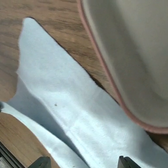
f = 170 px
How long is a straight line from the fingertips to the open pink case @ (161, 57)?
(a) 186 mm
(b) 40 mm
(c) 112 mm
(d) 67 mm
(d)
